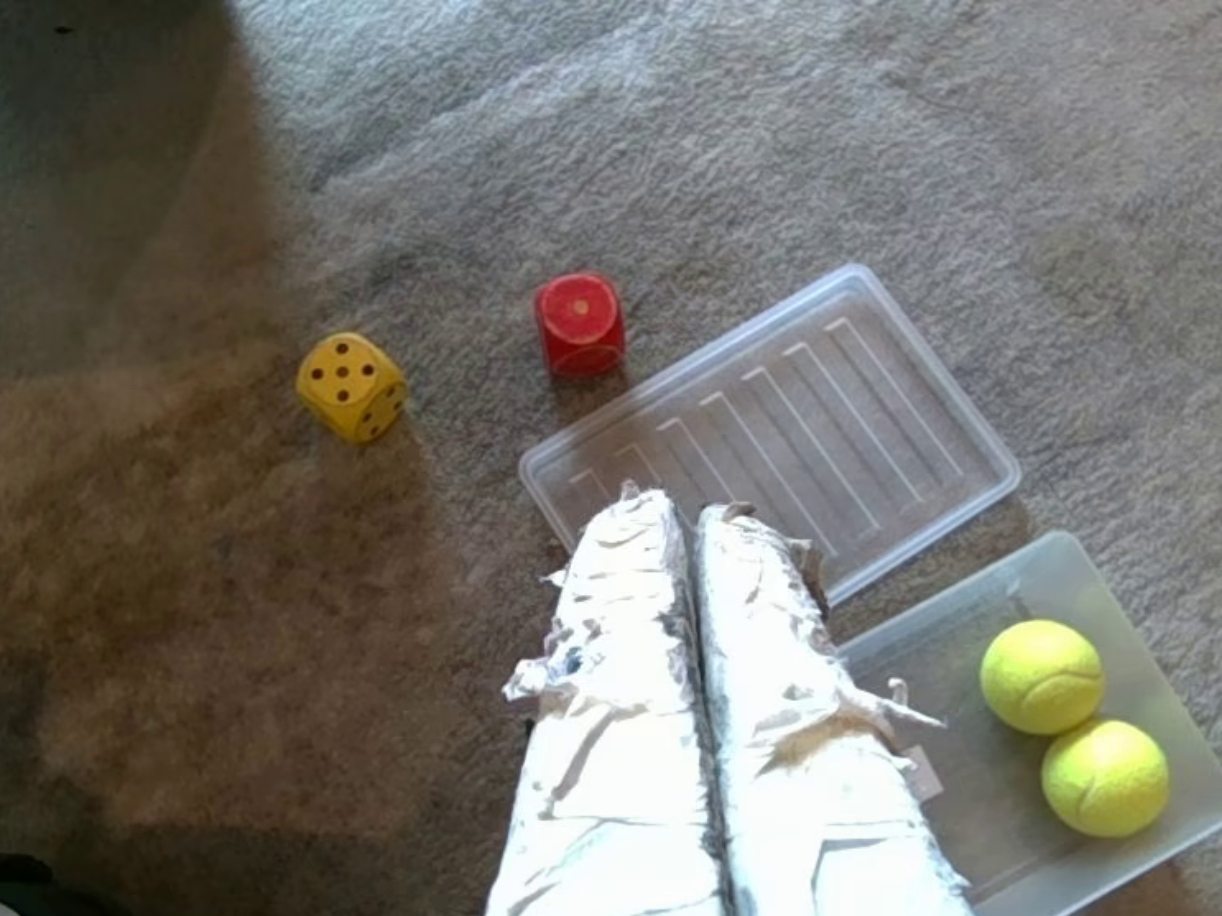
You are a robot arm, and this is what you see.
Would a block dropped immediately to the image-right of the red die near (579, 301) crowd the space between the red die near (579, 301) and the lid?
yes
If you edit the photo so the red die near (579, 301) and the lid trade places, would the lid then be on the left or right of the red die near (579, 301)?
left
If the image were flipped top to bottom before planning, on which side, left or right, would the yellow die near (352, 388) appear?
left
